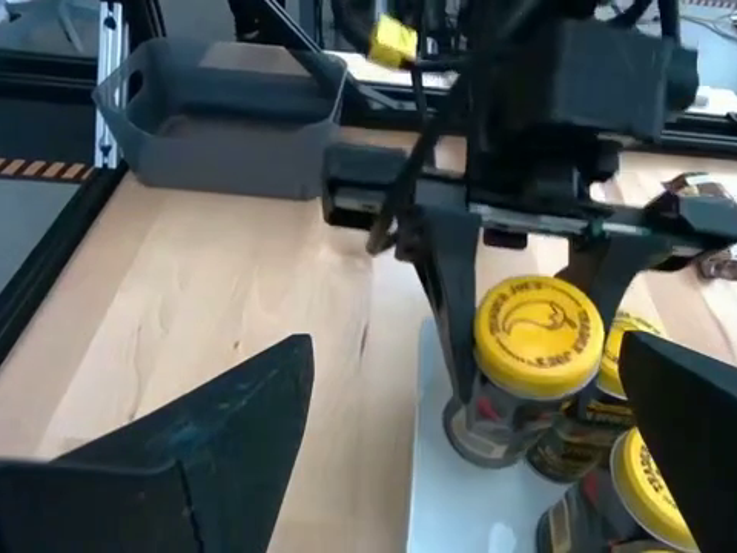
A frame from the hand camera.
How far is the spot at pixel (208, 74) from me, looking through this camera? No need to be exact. Approximately 0.53 metres.
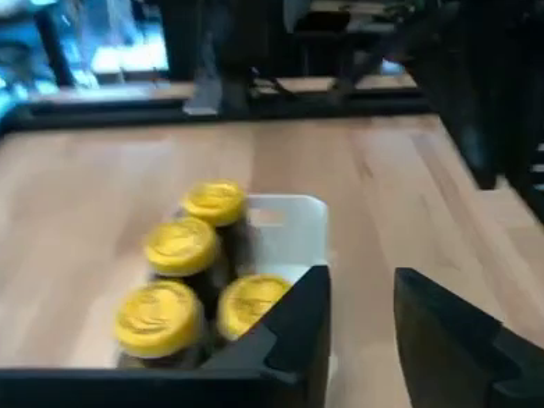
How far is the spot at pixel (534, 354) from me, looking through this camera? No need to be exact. Approximately 0.06 metres.
